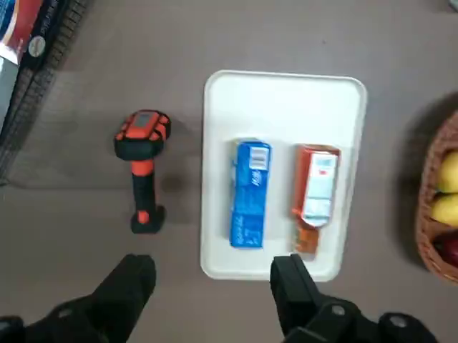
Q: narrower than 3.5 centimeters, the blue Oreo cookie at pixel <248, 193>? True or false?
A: False.
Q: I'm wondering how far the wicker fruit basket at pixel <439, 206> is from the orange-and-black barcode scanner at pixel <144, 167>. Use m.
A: 0.490 meters.
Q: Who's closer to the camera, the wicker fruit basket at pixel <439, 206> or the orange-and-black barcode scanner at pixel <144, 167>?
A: The orange-and-black barcode scanner.
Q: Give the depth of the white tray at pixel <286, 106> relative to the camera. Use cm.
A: 46.5 centimeters.
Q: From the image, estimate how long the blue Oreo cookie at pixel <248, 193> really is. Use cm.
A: 18.3 centimeters.
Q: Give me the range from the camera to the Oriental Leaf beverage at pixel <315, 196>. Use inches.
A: 17.3 inches.
